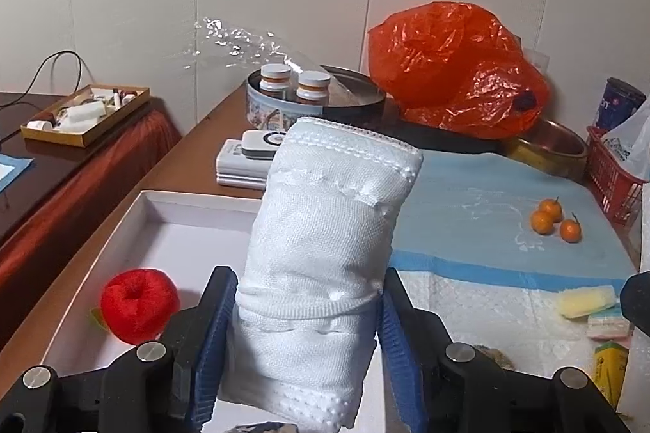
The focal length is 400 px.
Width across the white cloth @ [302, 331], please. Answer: 0.035 metres
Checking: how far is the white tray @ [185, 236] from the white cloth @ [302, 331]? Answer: 0.361 metres
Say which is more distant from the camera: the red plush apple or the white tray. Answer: the white tray
